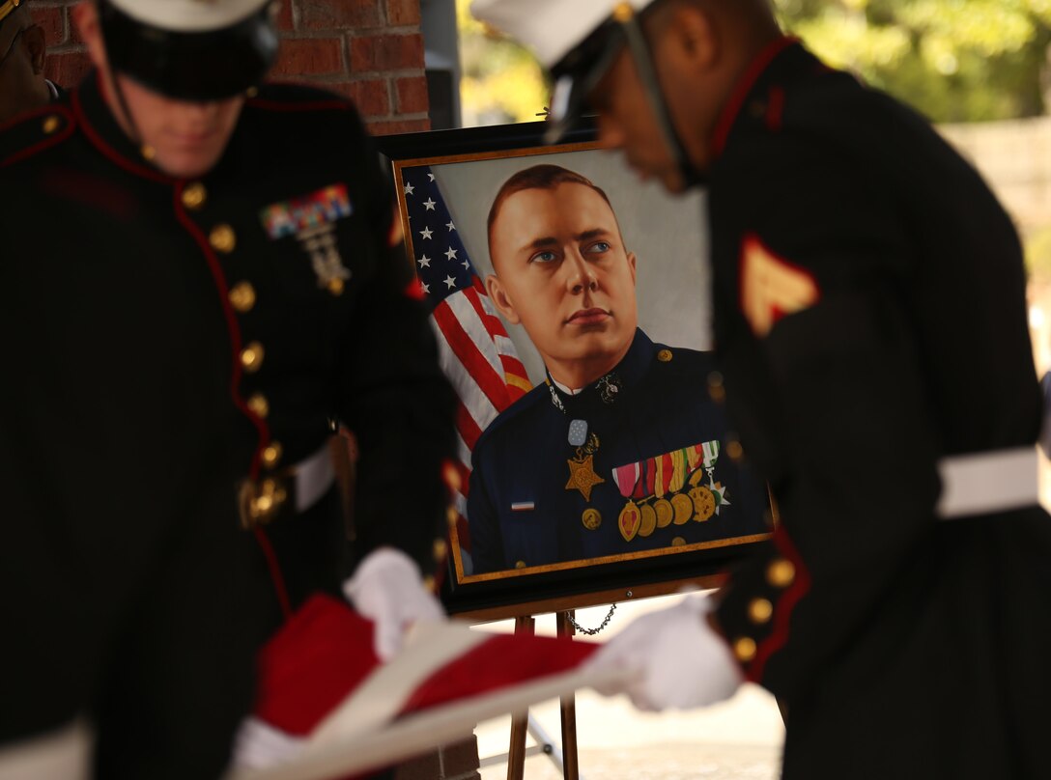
Let's figure out how wide the medal on uniform at <314, 231> is. Answer in feet. Answer in JSON.
Answer:
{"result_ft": 0.3}
The white glove at <672, 659> — how wide is it in reality? Answer in feet. Answer in JSON.
Answer:
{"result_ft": 0.4}
What distance separates the red brick at <385, 52> from the camera? Answer in feet. Answer in JSON.
Answer:
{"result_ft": 10.7}
What's the overall length of the framed portrait painting at <572, 371>? Answer in feet. Answer in JSON.
Answer:
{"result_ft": 2.4}
the medal on uniform at <314, 231> vs the framed portrait painting at <572, 371>, which is further away
Answer in JSON.
Answer:
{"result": "framed portrait painting"}
